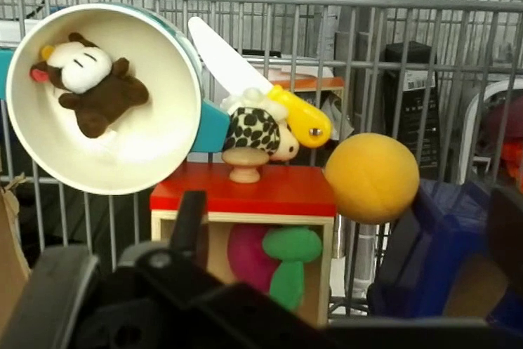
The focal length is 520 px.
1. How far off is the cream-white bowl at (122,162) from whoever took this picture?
37.2 cm.
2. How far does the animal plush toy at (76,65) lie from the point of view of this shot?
Its depth is about 34.1 cm.
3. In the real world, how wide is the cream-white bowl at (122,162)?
About 12.4 cm.
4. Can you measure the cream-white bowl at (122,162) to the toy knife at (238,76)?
Around 10.5 cm, point to point.
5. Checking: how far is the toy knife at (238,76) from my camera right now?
It's 37.7 cm away.
